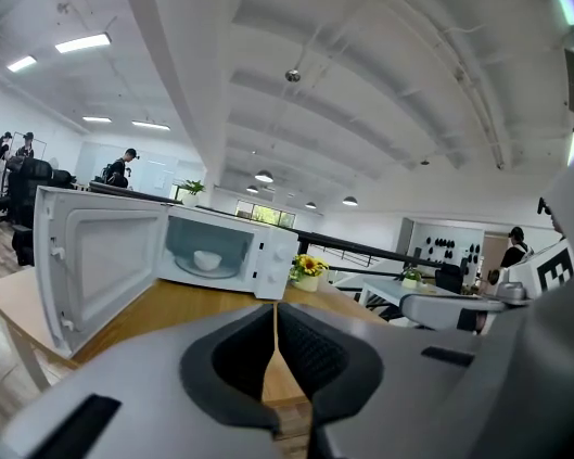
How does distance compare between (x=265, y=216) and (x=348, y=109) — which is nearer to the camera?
(x=348, y=109)

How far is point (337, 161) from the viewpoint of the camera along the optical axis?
4.852 metres

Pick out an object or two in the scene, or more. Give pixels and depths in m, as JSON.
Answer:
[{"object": "small white bowl", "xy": [207, 260], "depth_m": 0.523}]

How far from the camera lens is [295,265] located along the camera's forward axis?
2.532 ft

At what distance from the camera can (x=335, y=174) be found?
18.717ft

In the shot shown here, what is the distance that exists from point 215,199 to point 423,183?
23.481 ft

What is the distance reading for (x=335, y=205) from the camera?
6327mm

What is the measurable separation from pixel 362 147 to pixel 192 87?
165.74 inches

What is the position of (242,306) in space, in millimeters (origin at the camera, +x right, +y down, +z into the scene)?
(-134, 238, 465)

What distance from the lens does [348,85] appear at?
2229 millimetres

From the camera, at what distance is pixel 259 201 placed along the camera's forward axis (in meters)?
5.826

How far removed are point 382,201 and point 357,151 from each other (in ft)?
7.059

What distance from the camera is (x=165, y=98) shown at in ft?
8.012

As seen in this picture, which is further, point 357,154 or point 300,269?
point 357,154

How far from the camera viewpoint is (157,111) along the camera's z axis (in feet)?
8.992

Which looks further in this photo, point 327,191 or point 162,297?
point 327,191

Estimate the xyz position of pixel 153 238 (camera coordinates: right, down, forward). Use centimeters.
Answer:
(-36.9, 2.6, 37.2)

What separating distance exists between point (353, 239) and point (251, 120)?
521.9 cm
